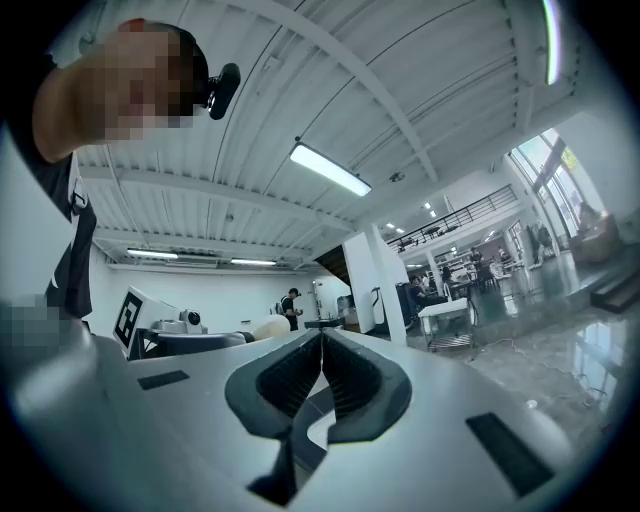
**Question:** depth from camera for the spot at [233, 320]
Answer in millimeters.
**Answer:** 3758 millimeters

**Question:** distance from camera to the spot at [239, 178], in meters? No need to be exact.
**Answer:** 1.68 meters

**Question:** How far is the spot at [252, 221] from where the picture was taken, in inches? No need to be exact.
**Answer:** 103 inches

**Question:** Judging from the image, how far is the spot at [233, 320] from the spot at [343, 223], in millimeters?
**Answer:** 3967 millimeters

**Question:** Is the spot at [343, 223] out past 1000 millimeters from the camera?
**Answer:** Yep

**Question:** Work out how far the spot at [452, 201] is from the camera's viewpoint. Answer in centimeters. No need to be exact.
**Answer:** 588 centimeters

